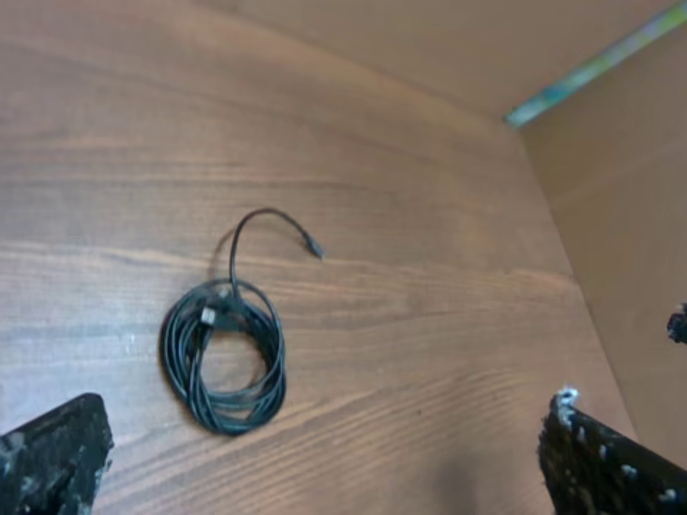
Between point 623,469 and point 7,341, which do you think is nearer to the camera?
point 623,469

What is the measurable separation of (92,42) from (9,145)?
0.533 feet

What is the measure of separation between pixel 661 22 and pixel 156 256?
1.01 meters

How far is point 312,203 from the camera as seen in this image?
600 mm

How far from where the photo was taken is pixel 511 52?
0.86 meters

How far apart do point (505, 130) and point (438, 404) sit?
2.334 ft

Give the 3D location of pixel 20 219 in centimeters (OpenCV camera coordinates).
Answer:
(-27.2, -3.2, 38.1)

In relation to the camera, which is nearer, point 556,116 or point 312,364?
point 312,364

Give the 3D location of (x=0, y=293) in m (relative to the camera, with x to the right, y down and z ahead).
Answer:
(-0.268, 0.028, 0.353)

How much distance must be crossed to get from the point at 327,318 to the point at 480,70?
0.62 metres

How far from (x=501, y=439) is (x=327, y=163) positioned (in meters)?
0.46

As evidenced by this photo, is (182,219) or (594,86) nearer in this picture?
(182,219)

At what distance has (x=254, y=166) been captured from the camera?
0.56 meters

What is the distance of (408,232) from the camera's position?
2.296ft

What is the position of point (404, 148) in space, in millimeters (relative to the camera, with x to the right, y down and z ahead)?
(101, -183, 782)

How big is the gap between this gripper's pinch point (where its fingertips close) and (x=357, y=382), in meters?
0.45

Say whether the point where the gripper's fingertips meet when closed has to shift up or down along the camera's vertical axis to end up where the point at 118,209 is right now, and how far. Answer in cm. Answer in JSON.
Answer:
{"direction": "up", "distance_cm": 8.0}

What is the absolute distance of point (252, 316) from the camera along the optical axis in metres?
0.46

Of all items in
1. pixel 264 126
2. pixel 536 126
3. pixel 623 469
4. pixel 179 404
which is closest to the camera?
pixel 623 469

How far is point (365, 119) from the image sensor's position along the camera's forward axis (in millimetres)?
743

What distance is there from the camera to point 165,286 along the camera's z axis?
1.434ft

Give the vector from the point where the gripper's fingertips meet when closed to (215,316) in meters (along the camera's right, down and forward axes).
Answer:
(-0.115, 0.021, 0.330)

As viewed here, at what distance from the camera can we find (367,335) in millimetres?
571

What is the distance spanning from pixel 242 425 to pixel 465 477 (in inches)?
12.57

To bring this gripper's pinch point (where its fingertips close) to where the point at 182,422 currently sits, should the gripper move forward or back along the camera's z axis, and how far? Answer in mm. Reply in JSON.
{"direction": "forward", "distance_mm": 305}

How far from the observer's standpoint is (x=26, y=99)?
0.42 m

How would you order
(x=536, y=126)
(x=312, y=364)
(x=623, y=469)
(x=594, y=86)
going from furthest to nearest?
(x=536, y=126), (x=594, y=86), (x=312, y=364), (x=623, y=469)
